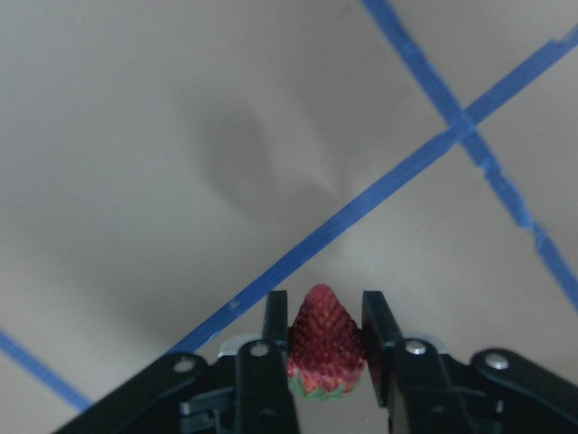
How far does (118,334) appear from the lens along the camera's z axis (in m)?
0.211

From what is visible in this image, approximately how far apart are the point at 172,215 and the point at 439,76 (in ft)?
0.443

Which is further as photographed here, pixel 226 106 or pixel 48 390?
pixel 48 390

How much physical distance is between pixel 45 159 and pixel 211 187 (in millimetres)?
73

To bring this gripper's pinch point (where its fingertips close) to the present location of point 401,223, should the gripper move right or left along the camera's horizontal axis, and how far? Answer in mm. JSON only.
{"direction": "right", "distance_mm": 40}

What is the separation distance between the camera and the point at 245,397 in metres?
0.087

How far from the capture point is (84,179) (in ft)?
0.617

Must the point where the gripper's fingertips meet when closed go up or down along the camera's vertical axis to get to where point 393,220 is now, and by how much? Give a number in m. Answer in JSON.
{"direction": "up", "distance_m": 0.037}

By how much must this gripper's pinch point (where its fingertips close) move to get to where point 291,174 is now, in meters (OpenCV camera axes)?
(-0.014, -0.058, 0.034)

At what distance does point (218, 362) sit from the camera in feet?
0.366

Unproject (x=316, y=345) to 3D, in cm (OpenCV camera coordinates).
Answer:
(0.7, 4.4, 14.5)

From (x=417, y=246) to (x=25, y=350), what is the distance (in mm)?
202

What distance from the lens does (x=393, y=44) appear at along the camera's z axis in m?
0.181

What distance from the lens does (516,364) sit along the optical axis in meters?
0.104

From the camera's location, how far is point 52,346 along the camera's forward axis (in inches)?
8.28

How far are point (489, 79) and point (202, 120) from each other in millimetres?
128

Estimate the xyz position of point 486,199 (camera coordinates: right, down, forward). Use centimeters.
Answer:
(9.2, -0.8, 20.4)

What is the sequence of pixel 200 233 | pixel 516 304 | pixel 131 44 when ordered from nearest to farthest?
pixel 131 44
pixel 200 233
pixel 516 304

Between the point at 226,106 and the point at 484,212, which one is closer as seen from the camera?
the point at 226,106

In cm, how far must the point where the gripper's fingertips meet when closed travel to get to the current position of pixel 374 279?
6.0

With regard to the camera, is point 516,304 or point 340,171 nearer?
point 340,171

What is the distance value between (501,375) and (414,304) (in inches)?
4.62

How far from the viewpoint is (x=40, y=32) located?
0.557 ft

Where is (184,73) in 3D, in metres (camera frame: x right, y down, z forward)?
(-0.047, -0.060, 0.178)

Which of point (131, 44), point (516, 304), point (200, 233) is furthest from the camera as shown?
point (516, 304)

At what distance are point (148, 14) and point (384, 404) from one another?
16.8 cm

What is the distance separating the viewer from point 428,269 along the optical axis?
212 mm
